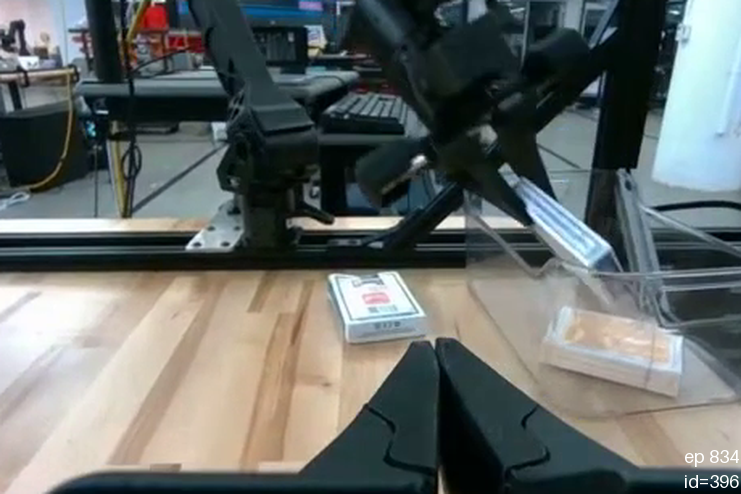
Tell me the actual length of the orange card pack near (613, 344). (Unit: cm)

8.5 cm

